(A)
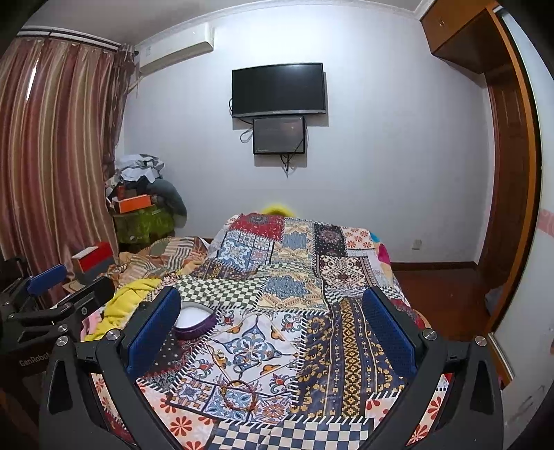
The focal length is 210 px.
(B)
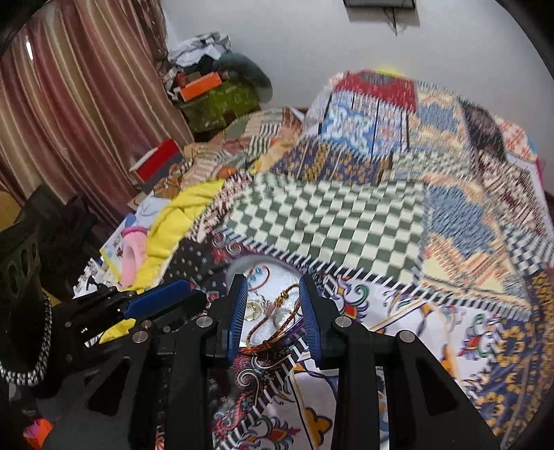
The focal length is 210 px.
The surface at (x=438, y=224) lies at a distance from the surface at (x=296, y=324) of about 0.2m.
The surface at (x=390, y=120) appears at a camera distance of 0.4m.
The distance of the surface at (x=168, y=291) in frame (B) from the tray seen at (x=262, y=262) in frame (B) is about 0.1m.
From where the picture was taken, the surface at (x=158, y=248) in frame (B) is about 0.4m away.
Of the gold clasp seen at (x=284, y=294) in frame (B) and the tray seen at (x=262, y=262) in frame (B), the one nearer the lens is the gold clasp.
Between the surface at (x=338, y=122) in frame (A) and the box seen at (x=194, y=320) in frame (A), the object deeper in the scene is the surface at (x=338, y=122) in frame (A).
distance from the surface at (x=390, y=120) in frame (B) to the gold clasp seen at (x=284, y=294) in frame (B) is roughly 0.5m
